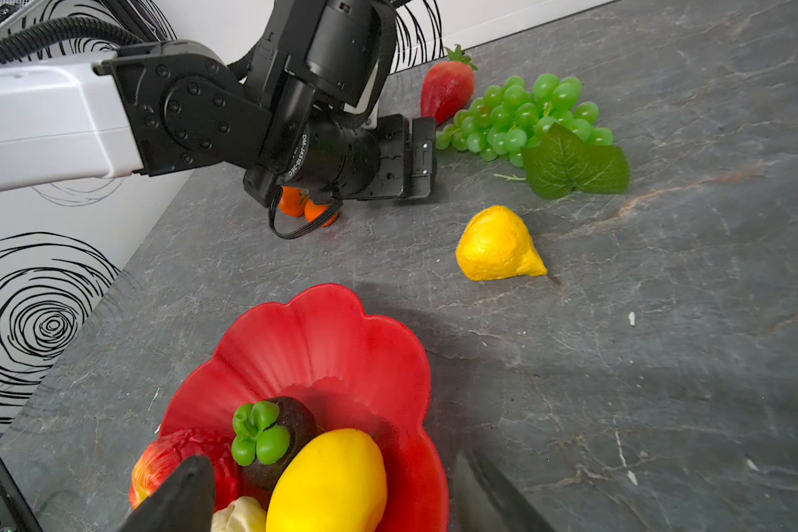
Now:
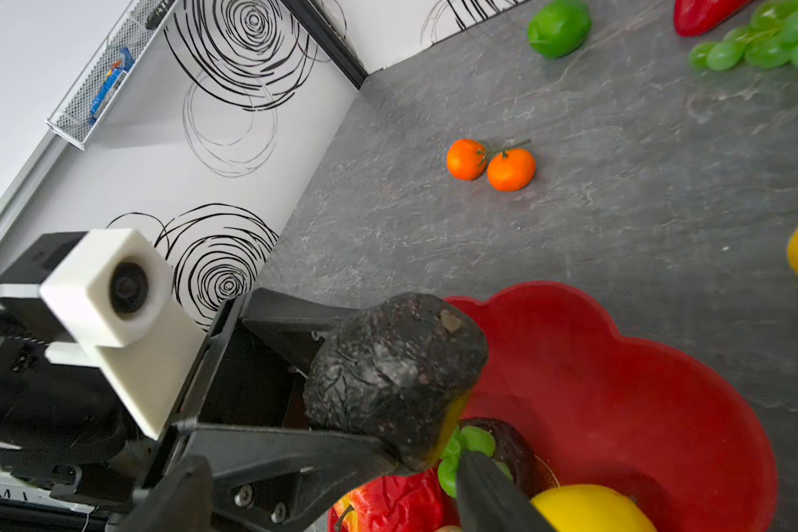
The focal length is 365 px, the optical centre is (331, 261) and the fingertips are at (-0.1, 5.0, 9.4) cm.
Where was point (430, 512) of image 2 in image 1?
[226, 486]
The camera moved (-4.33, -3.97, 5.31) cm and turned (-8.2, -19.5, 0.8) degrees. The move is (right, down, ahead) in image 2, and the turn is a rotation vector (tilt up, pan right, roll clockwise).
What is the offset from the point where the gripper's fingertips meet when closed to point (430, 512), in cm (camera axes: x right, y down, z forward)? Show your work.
Match in image 1: (226, 486)
Lens distortion: small
With the camera's turn undone = (226, 486) rotated by (8.2, 19.5, -0.8) degrees = (358, 413)
Disparity in y = 413 − 512 = -99 px
Pixels from centre = 413 − 261 = 152 px
Depth = (focal length × move down − pixels from centre × move ahead) / disparity = (365 × (-3.97) − 152 × 5.31) / (-99) = (-1449.05 − 807.12) / (-99) = -2256.17 / (-99) = 22.8 cm
Right of the camera ≈ 6.2 cm
Down from the camera ≈ 14.7 cm
Offset = (right, down, depth) − fingertips = (6.2, 14.7, 22.8) − (-0.1, 5.0, 9.4) = (6.3, 9.7, 13.4) cm
Would closing now pinch that exact spot? no
